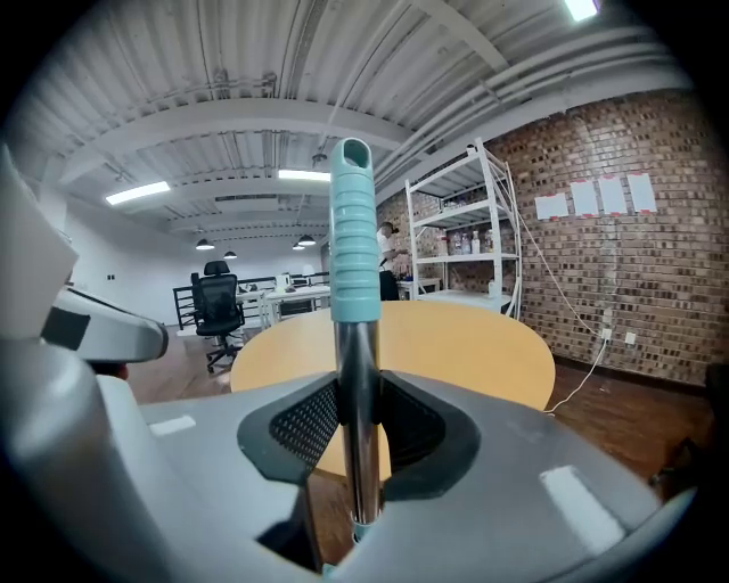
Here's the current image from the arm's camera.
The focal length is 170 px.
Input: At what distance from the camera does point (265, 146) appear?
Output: 200 cm
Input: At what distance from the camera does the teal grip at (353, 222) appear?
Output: 8 cm
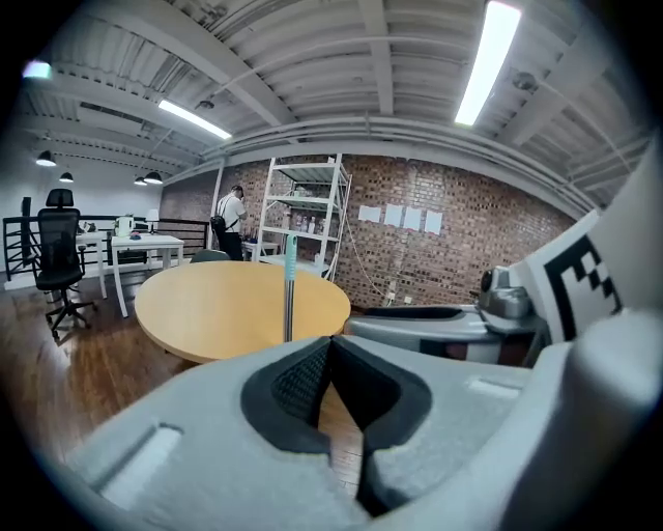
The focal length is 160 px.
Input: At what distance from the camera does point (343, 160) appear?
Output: 222 cm
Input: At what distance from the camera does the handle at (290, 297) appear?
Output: 33 cm
